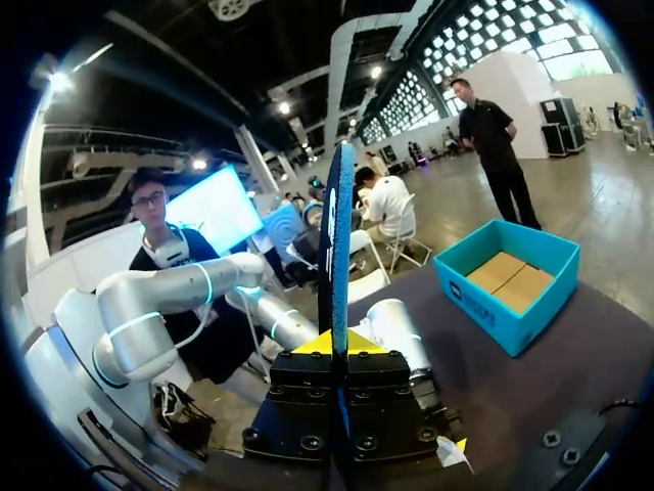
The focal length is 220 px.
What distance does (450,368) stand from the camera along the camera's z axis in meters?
0.413

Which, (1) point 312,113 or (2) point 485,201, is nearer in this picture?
(2) point 485,201

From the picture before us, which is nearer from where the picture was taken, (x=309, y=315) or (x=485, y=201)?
(x=309, y=315)

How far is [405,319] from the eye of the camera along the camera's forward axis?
0.426 m

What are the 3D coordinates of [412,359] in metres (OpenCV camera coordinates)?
(0.131, 0.200, 0.348)

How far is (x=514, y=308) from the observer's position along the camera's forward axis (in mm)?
431

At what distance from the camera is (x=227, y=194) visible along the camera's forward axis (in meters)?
1.608

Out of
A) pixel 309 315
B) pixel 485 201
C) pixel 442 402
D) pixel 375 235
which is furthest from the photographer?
pixel 485 201

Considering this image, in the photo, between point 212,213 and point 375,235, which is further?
point 375,235

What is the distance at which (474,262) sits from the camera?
653mm

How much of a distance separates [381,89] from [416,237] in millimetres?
6530

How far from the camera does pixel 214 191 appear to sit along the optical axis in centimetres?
154.7

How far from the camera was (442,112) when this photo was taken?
5.670m

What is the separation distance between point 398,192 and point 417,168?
6.094 meters

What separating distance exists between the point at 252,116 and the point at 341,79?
280.4 cm

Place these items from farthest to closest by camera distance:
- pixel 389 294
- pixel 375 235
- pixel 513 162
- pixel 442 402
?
pixel 375 235 → pixel 513 162 → pixel 389 294 → pixel 442 402

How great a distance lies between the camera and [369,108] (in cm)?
681.7

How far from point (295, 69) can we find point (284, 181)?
3.915 meters

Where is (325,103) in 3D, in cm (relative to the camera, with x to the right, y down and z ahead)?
(-54.0, -498.8, 603.2)

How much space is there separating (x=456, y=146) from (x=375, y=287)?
7.366 m

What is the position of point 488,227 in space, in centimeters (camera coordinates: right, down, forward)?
(51.1, -8.3, 61.7)

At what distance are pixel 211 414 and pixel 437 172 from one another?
7676mm

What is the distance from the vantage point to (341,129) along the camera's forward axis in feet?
23.274
